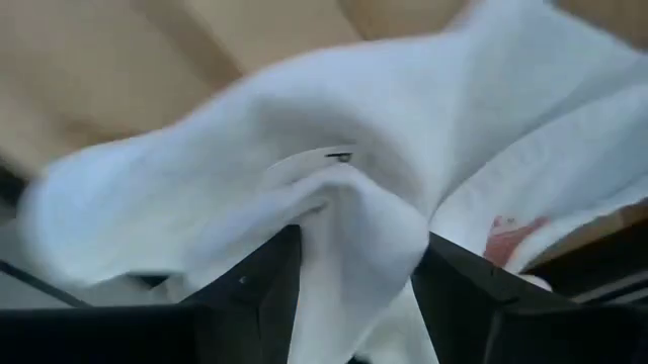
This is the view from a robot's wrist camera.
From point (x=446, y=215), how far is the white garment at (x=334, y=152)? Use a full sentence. A string stretched from point (x=446, y=215) to the white garment at (x=334, y=152) would measure 0.054 m.
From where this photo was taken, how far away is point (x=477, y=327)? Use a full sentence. Along the camera's viewing axis, point (x=477, y=327) is 0.066 m out.
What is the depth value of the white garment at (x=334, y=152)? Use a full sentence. From where the picture was taken, the white garment at (x=334, y=152) is about 0.107 m away.
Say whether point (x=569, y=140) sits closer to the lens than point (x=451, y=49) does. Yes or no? no
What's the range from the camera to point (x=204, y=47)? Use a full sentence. In camera coordinates, point (x=204, y=47) has a depth of 0.108 m.
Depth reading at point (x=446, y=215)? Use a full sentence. Point (x=446, y=215) has a depth from the camera of 0.128 m.
